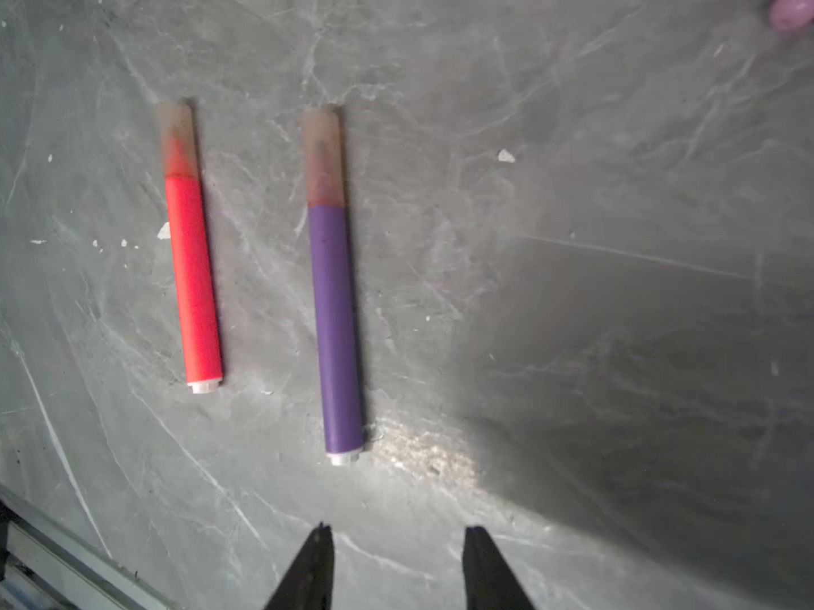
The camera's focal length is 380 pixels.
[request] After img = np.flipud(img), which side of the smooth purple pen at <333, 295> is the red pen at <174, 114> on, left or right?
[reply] left
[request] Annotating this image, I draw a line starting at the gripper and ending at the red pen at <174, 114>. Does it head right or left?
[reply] left
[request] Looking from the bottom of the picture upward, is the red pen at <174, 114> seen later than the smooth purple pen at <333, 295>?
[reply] yes
